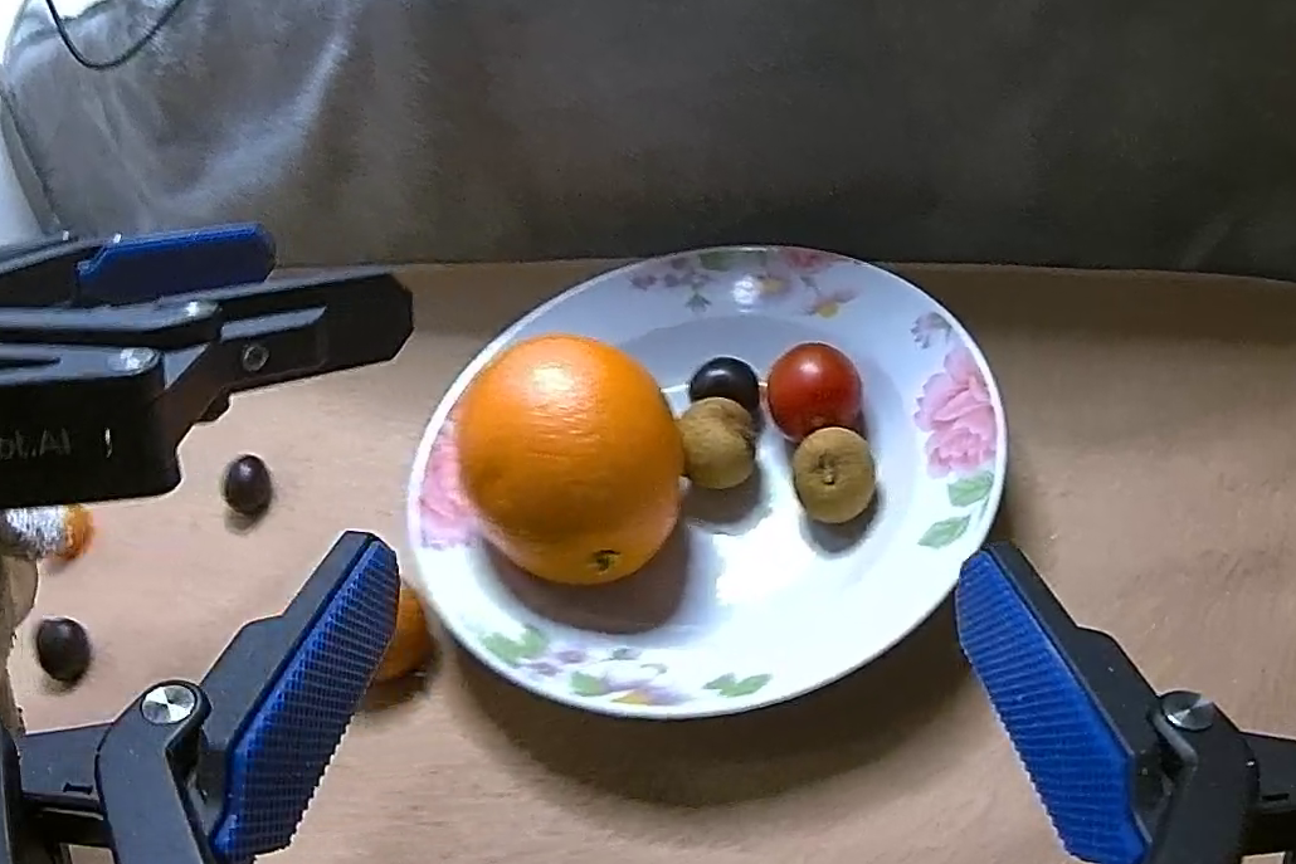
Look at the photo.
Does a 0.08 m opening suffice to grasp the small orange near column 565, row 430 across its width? Yes
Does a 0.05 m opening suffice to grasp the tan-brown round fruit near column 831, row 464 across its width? Yes
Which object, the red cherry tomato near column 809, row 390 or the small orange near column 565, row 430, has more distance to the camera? The red cherry tomato is more distant.
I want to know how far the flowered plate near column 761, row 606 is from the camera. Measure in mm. It's about 203 mm away.
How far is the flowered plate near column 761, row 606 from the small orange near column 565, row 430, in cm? Close to 7.3 cm.
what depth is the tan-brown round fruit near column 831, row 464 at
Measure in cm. Looks like 21.3 cm.
